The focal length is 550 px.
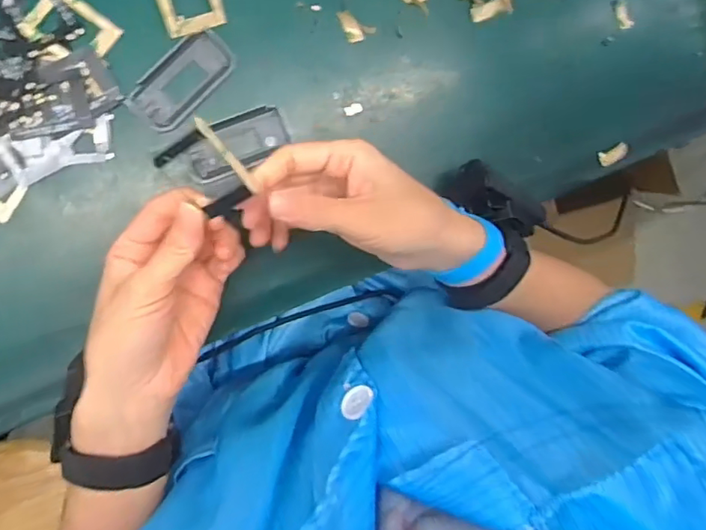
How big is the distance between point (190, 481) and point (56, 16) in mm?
307

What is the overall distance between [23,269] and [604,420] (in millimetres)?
366

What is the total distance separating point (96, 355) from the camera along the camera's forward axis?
0.30 m

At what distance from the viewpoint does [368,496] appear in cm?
26.4

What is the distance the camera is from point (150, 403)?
311 mm

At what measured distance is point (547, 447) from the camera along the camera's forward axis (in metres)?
0.29

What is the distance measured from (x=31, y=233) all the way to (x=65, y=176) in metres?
0.04

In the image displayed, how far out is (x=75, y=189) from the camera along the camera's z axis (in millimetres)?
364

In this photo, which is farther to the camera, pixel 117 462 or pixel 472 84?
pixel 472 84

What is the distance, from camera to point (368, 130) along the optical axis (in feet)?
1.33

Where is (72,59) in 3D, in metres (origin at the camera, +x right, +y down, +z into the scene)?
(-0.189, -0.138, 0.344)

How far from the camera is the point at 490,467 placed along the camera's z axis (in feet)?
0.87

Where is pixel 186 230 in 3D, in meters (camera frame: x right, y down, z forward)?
(-0.090, -0.020, 0.290)

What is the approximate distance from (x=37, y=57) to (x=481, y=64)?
0.32 meters

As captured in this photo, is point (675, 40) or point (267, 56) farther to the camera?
point (675, 40)

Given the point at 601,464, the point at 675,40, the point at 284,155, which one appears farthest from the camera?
the point at 675,40

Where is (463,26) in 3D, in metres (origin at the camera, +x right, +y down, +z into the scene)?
(0.086, -0.188, 0.412)

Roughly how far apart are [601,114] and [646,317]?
17.6 cm

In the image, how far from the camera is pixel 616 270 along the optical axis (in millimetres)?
1106

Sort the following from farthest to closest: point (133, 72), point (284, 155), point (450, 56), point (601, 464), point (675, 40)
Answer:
point (675, 40) > point (450, 56) > point (133, 72) > point (284, 155) > point (601, 464)

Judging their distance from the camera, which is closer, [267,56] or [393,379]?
[393,379]

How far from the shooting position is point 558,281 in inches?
16.43

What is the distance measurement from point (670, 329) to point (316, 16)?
0.33m
